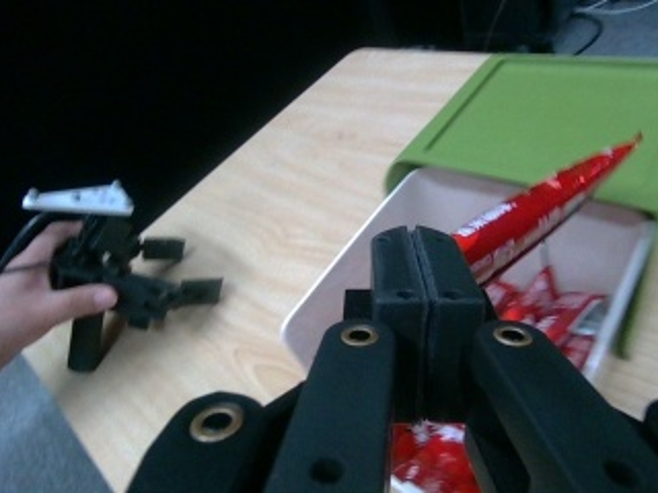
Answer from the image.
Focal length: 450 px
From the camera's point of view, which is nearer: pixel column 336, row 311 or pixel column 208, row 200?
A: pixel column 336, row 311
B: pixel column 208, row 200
A: pixel column 336, row 311

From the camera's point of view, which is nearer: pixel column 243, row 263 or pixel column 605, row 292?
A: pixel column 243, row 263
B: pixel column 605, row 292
B: pixel column 605, row 292

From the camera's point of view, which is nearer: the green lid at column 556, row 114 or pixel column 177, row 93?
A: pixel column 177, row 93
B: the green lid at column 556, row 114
B: the green lid at column 556, row 114

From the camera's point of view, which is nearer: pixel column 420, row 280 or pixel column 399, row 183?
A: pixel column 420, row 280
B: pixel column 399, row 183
A: pixel column 420, row 280

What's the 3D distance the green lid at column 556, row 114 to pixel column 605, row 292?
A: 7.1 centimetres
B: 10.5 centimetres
B: 10.5 centimetres

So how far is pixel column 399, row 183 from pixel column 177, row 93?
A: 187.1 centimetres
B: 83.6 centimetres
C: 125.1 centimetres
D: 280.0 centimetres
B: 83.6 centimetres

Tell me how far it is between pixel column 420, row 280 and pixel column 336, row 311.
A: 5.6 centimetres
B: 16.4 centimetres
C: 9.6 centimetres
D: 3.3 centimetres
B: 16.4 centimetres

